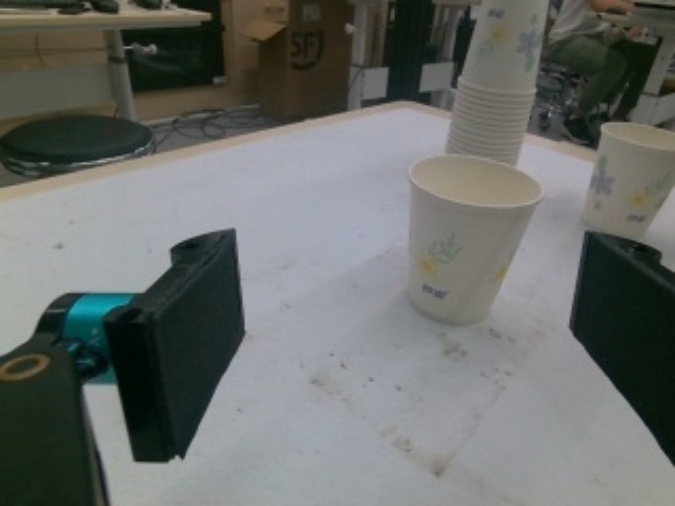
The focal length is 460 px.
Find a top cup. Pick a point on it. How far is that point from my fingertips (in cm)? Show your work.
Where the fingertips would meet: at (406, 283), depth ≈ 11.4 cm
Top cup: at (503, 62), depth ≈ 38.9 cm
Ahead = object depth - fingertip depth = 38.9 - 11.4 = 27.5 cm
Right of the fingertips ≈ 10.6 cm
Down from the fingertips ≈ -17.0 cm
Total distance = sqrt(ahead^2 + right^2 + down^2) = sqrt(27.5^2 + 10.6^2 + (-17.0)^2) = 34.0 cm
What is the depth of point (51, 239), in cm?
30.8
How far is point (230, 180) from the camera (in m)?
0.415
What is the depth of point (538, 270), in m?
0.329
